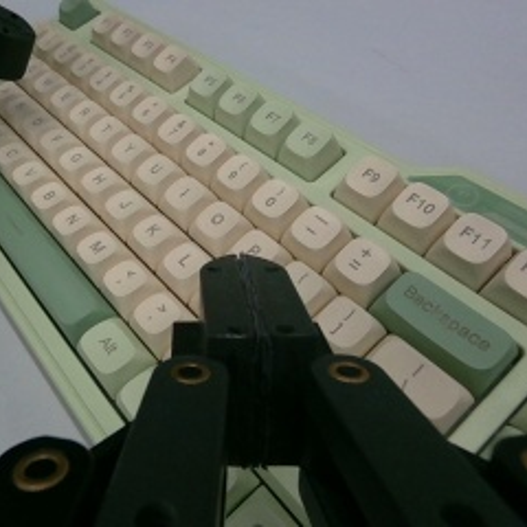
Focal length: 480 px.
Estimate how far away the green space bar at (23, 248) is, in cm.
17.7
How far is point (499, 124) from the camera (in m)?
0.215
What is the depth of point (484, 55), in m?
0.244
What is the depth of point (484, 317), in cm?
12.8
